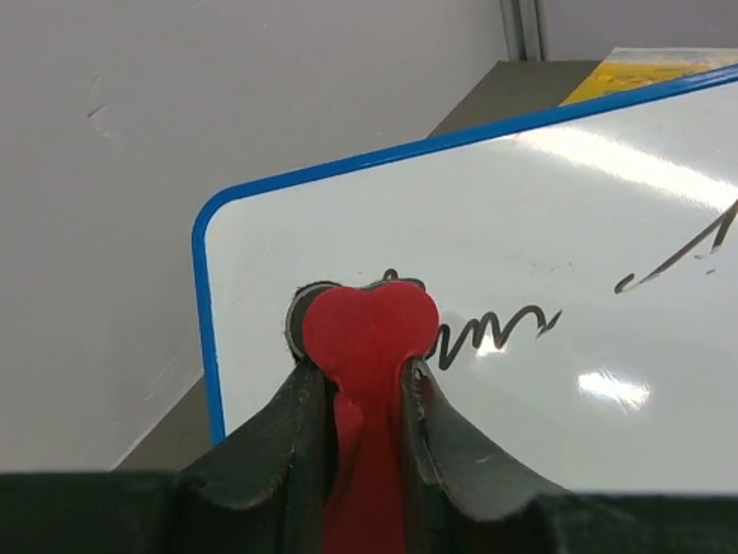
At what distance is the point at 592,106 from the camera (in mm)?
195

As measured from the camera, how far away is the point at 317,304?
0.136m

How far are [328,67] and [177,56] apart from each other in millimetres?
126

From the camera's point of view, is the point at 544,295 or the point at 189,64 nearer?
the point at 544,295

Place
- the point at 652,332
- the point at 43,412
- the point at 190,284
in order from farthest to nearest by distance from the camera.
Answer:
the point at 190,284
the point at 43,412
the point at 652,332

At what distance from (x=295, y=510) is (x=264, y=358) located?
5.39 inches

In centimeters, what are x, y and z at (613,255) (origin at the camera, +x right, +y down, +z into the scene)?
(7.8, -0.7, 19.0)

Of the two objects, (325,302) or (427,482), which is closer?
(427,482)

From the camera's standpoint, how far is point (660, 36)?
54.5 centimetres

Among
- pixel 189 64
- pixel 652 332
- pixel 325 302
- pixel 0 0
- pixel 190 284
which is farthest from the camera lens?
pixel 190 284

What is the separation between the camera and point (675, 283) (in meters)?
0.186

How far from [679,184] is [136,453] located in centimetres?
33.1

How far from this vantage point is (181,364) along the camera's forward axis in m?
0.383

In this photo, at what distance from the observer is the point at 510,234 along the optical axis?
198 mm

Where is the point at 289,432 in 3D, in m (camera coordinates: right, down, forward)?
(-0.013, 0.025, 0.095)

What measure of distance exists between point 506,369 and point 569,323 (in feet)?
0.082

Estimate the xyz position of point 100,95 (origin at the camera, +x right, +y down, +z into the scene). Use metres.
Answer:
(-0.142, -0.095, 0.309)

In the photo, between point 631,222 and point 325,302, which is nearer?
point 325,302

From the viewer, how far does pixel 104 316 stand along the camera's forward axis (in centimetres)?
33.4

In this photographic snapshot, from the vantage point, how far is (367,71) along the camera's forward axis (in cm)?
46.6

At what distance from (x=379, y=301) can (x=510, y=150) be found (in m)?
0.091

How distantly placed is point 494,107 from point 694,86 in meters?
0.366

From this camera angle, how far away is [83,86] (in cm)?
30.2
